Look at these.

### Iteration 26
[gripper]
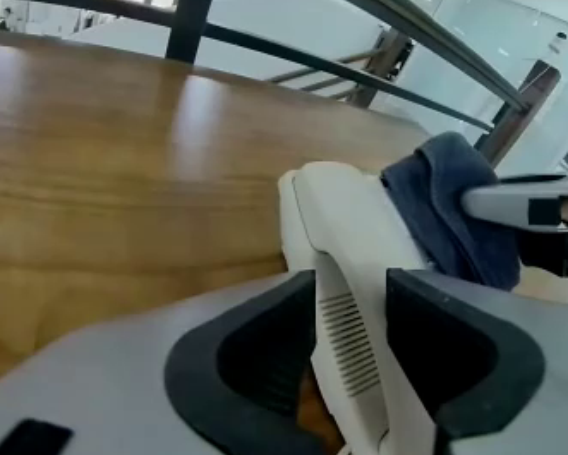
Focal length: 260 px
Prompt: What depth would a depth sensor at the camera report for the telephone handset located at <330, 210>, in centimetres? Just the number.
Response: 14.6


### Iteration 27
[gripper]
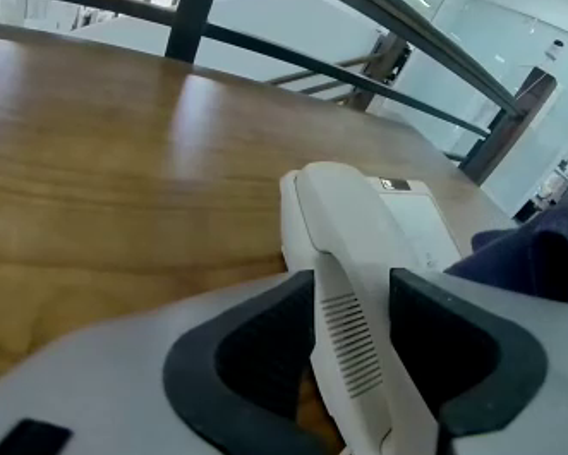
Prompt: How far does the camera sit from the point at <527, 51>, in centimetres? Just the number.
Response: 231.0

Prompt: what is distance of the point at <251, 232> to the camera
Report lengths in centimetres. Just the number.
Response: 24.9

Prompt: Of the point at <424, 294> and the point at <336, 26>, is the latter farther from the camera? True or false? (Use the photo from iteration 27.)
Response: true

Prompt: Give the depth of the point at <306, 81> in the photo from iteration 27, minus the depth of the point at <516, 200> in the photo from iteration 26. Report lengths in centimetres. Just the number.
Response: 193.4

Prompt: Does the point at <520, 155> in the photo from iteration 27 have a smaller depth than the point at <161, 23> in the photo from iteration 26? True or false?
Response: false

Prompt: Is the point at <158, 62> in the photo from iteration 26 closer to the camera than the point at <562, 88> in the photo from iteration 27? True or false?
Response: true

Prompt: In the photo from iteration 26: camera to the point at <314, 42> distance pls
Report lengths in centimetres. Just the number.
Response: 189.1

